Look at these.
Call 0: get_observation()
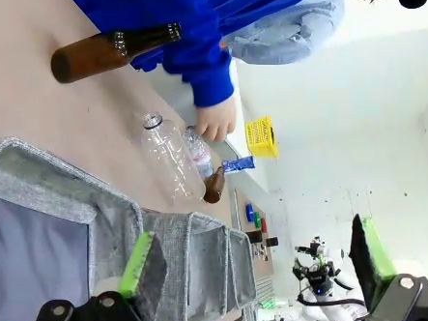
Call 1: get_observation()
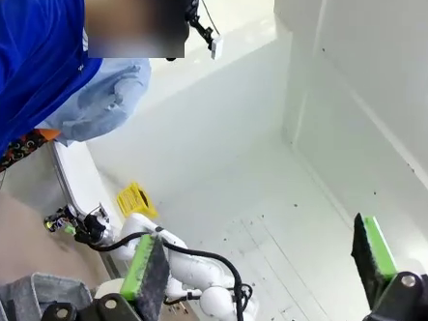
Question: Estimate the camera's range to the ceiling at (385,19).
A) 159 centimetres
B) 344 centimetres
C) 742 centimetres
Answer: A

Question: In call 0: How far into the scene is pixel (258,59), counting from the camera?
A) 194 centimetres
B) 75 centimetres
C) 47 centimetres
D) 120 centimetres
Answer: D

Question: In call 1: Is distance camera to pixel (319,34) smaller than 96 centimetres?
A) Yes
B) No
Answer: B

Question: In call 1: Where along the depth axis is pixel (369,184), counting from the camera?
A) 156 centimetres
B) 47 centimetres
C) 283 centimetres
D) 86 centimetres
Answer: C

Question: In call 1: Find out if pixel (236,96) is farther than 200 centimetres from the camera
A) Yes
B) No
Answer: A

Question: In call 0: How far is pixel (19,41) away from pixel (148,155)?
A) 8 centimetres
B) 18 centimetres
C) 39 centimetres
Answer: C

